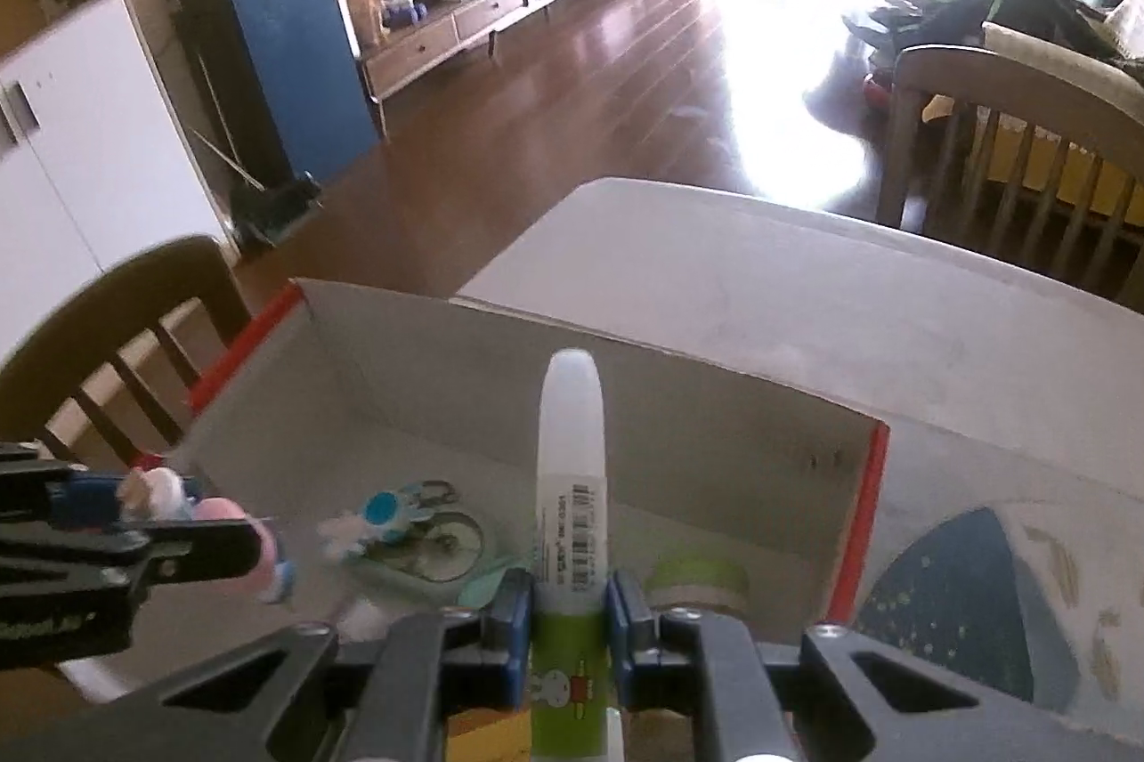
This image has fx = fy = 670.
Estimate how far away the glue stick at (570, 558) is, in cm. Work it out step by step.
Real span ≈ 1.4 cm
Opposite edges: (535, 558), (607, 558)
Span in pixels = 607 - 535 = 72 px
Depth = focal length · real span / span in pixels = 670 · 1.4 / 72 = 13.0 cm
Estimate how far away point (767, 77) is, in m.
2.328
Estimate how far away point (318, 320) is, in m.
0.327
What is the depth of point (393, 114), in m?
2.409
